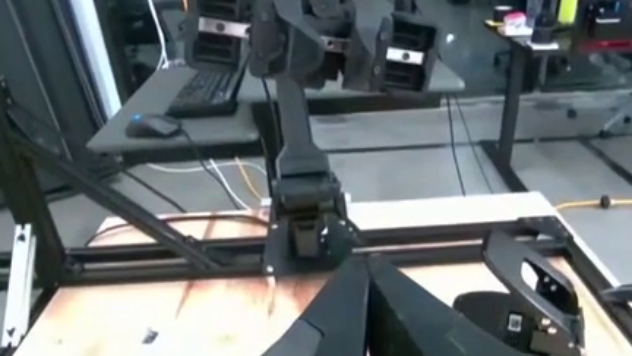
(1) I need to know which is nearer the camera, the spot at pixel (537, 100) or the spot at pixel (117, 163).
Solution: spot at pixel (117, 163)
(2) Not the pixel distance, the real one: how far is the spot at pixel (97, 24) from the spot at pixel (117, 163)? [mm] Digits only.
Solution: 2616
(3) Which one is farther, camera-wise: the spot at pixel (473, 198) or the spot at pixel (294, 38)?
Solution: spot at pixel (473, 198)
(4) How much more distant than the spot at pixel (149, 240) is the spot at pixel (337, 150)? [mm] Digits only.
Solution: 2280
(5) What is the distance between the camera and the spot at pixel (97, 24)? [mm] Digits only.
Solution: 3173
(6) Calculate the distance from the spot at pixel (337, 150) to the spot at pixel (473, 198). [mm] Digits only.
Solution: 2217
